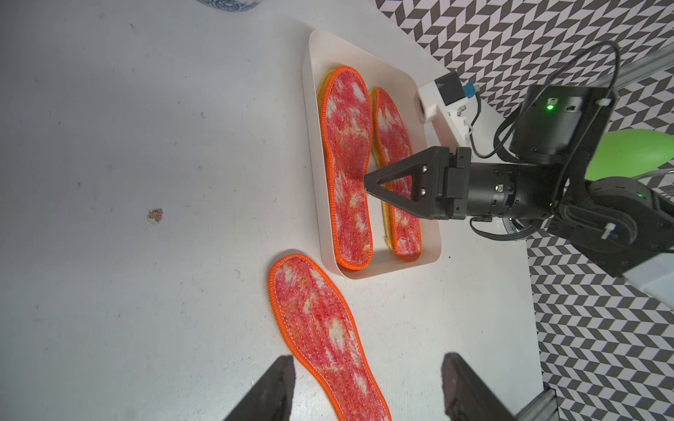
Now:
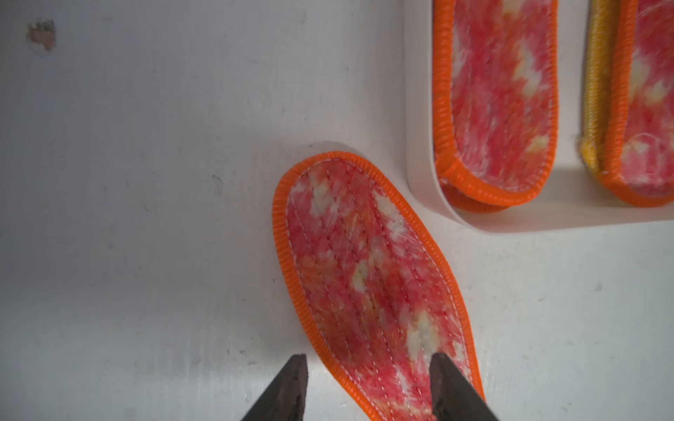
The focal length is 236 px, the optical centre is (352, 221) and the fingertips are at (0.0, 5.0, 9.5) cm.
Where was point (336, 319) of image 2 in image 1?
[298, 329]
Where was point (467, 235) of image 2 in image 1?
[348, 282]
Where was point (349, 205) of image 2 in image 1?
[300, 275]
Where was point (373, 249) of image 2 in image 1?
[311, 293]
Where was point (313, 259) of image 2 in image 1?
[286, 302]
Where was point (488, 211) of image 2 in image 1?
[353, 271]
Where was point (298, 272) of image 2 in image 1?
[280, 309]
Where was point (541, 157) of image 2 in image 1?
[368, 251]
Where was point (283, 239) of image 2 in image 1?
[273, 295]
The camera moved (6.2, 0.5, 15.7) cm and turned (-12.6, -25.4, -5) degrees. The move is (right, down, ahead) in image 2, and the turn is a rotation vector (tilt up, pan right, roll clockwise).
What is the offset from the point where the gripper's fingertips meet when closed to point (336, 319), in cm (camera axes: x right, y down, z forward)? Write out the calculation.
Match in image 1: (298, 329)
Lens distortion: small
With the camera's turn undone = (298, 329) rotated by (12.6, 25.4, 5) degrees = (398, 270)
Disparity in x = 398 - 336 = 62 px
Pixels from centre = 398 - 352 = 46 px
Depth = (focal length * move right - pixels from centre * move ahead) / disparity = (236 * 6.2 - 46 * 15.7) / 62 = (1463.2 - 722.2) / 62 = 741 / 62 = 12.0 cm
Right of the camera ~ -0.8 cm
Down from the camera ~ 4.6 cm
Offset = (right, down, depth) - fingertips = (-0.8, 4.6, 12.0) - (0.0, 5.0, 9.5) = (-0.8, -0.4, 2.5) cm
Between the fingers? no
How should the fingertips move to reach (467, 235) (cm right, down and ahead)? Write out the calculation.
Match in image 1: (348, 282)
Lens distortion: small, but non-square pixels can throw off triangulation
Depth by eye ~ 13.7 cm
Right of the camera = (x - centre x) * depth / focal length = (467 - 352) * 13.7 / 236 = 6.7 cm
Down from the camera = (y - centre y) * depth / focal length = (235 - 221) * 13.7 / 236 = 0.8 cm
Offset = (right, down, depth) - fingertips = (6.7, 0.8, 13.7) - (0.0, 5.0, 9.5) = (6.7, -4.2, 4.2) cm
Between the fingers? no
